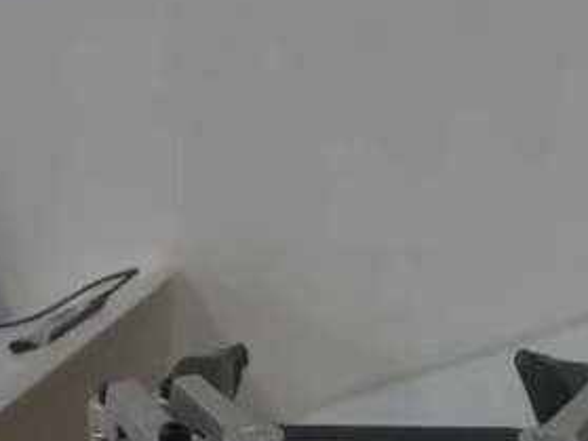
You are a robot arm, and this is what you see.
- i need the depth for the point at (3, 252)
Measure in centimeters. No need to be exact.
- The point at (3, 252) sits 82 centimetres from the camera.
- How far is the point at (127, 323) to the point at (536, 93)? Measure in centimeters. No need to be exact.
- The distance of the point at (127, 323) from the point at (536, 93) is about 50 centimetres.
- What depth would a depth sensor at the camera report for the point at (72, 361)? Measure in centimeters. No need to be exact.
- From where the picture was taken, the point at (72, 361) is about 82 centimetres away.
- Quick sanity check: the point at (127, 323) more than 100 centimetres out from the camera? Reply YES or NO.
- NO
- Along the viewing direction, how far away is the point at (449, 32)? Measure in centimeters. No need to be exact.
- The scene depth at the point at (449, 32) is 65 centimetres.
